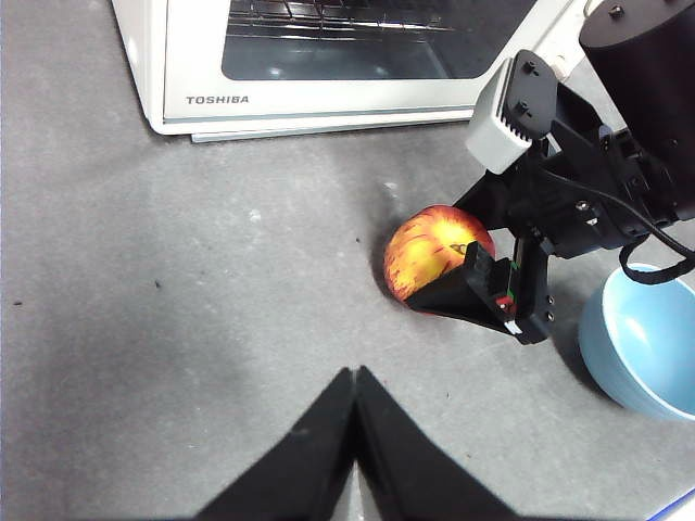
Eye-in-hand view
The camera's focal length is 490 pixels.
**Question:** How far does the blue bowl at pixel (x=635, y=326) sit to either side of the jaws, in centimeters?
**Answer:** 24.1 to the right

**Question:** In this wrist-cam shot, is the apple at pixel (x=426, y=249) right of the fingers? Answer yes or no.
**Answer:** Yes

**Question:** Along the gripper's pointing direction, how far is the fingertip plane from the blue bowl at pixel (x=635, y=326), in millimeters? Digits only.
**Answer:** 277

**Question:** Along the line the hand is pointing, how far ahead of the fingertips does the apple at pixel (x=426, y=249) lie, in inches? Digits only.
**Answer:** 8.0

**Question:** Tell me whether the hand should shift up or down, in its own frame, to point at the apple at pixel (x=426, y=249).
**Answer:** down

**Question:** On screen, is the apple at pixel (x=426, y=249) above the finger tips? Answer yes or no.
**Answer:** Yes

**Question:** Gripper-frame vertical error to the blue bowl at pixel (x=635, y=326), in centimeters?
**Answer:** 13.2 down

